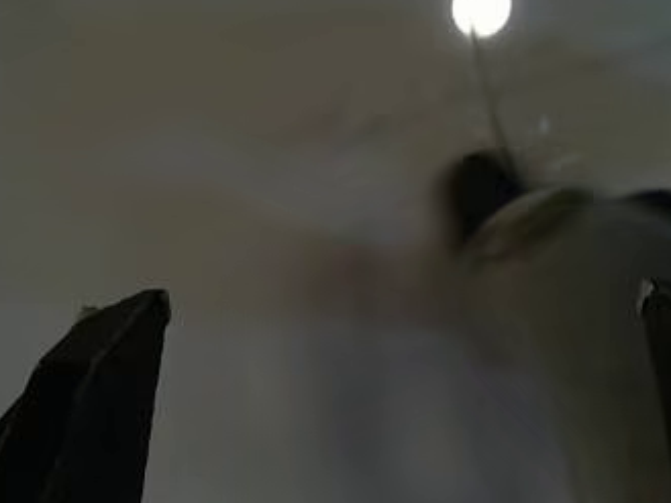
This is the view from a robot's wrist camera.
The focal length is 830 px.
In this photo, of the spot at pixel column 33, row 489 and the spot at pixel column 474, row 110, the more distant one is the spot at pixel column 474, row 110.
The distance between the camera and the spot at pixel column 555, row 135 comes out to 621 mm.
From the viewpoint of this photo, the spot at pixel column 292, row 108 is 655 mm away.
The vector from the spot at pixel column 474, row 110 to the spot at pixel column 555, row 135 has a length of 63 mm.
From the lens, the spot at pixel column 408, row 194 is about 649 mm away.
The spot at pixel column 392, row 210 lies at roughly 653 mm from the camera.
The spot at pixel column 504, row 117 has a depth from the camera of 627 mm.
